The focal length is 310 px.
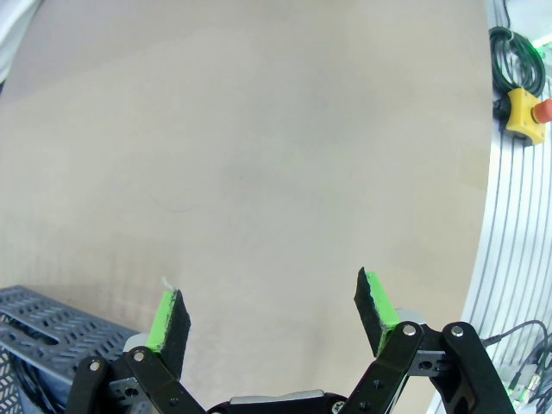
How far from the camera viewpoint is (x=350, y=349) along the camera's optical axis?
10.98 inches

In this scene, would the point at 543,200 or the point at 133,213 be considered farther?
the point at 543,200

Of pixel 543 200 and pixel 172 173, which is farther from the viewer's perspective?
pixel 543 200

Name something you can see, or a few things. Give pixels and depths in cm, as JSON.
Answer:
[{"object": "yellow stop button", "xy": [526, 113], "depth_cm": 38.2}]

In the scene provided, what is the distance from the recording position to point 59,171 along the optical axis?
0.272m

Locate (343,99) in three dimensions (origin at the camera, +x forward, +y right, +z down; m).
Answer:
(0.281, 0.063, -0.106)

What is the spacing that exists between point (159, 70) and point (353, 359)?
34.5 centimetres

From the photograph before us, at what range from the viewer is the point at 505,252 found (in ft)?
1.432

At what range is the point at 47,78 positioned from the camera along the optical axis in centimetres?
27.1

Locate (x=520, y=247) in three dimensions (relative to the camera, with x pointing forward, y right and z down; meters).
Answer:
(0.438, 0.435, 0.064)

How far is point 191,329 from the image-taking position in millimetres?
275

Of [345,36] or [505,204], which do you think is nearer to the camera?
[345,36]

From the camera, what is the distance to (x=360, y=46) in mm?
282

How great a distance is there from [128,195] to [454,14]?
0.425 metres

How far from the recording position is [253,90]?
0.278 m

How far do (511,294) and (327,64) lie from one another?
498mm

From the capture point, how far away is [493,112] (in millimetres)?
434

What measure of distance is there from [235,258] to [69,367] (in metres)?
0.169
